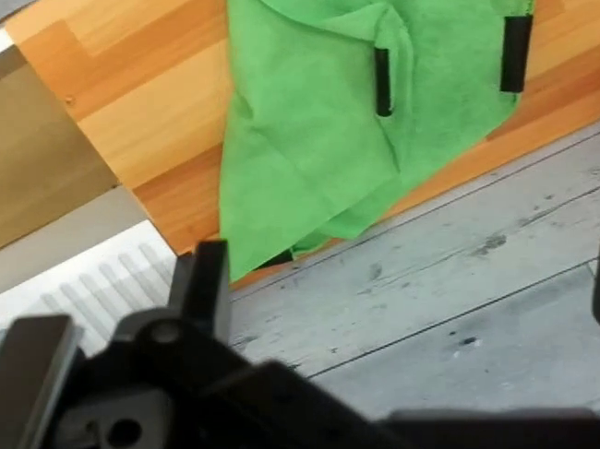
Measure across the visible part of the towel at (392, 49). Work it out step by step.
Physical size ≈ 19.0 cm
Edge pixels: (230, 67), (530, 35)
Size in the image = sqrt((530 - 230)^2 + (67 - 35)^2) = 302 px
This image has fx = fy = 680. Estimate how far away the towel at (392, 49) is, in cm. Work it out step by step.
Distance from the camera = focal length * physical size / size in the image = 680 * 19.0 / 302 = 42.8 cm
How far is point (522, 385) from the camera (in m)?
0.330
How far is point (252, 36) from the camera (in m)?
0.424
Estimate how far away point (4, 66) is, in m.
0.531
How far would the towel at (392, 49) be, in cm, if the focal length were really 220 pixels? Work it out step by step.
Distance from the camera = focal length * physical size / size in the image = 220 * 19.0 / 302 = 13.8 cm
